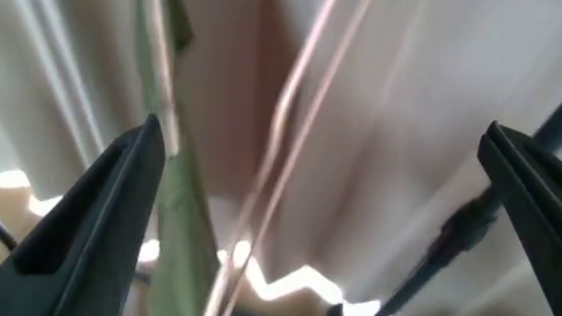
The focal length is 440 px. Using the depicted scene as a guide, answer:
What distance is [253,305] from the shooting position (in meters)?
1.065

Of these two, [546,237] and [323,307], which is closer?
[546,237]

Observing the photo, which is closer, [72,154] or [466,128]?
[466,128]

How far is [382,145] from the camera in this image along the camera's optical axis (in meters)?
0.699

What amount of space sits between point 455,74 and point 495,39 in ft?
0.218

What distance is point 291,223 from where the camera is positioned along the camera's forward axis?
3.151 ft

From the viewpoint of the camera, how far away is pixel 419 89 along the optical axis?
593mm

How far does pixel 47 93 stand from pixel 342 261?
70.1 cm

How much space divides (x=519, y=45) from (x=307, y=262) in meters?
0.731

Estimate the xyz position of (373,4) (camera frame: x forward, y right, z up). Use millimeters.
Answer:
(513, 110, 181)

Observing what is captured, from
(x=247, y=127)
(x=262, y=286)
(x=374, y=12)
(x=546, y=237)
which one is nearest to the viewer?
(x=546, y=237)

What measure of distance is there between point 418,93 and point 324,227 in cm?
43.5

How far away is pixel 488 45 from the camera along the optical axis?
0.510 metres

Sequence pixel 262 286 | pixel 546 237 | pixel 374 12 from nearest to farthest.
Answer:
pixel 546 237 → pixel 374 12 → pixel 262 286

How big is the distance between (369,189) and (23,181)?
87.6 centimetres

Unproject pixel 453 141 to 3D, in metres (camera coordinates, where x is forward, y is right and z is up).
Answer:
(0.640, 0.255, 0.025)

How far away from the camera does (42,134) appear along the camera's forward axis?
0.923 m

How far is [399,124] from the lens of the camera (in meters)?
0.654

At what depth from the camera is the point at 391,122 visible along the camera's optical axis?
65.5cm

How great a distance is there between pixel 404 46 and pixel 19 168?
0.962 m

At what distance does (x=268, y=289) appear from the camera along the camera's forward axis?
3.644ft

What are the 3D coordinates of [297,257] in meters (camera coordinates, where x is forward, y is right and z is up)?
(1.078, 0.043, -0.244)

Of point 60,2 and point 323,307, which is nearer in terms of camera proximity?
point 60,2
